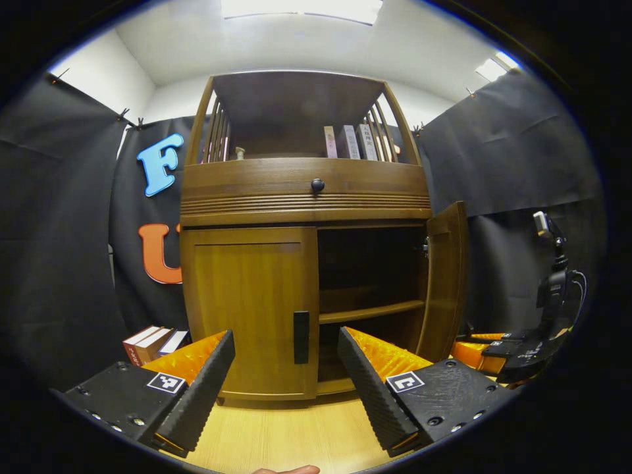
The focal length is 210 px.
The photo places pixel column 249, row 263 at a depth of 0.386 m.
Seen from the camera, of pixel column 192, row 149 and pixel column 376, row 156 the further one is pixel column 376, row 156.
Along the camera's viewing axis, pixel column 363, row 311 is 0.427 m out.
Measured from the camera, pixel column 295, row 379 is 0.411 m away.
The range from the camera to pixel column 272, row 105 is 0.636 m.
